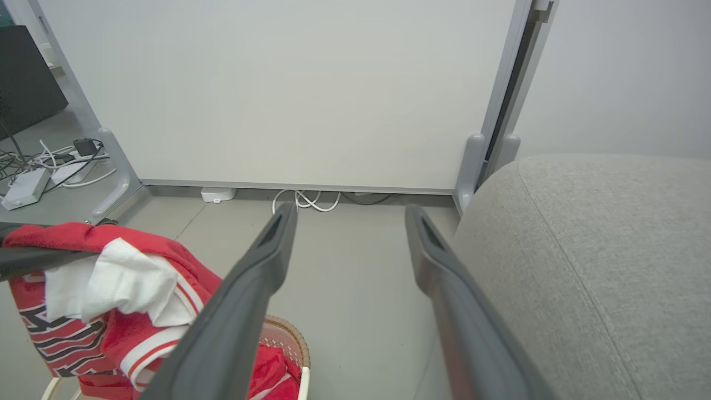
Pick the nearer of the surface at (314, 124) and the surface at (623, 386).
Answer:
The surface at (623, 386)
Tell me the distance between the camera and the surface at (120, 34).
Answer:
21.7 inches
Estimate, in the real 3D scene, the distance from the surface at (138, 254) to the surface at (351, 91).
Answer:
19.9 inches
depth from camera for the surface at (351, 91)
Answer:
23.2 inches
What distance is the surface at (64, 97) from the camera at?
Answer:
65.4 inches
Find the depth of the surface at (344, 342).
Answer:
19.7 inches
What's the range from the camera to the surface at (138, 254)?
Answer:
7.4 inches
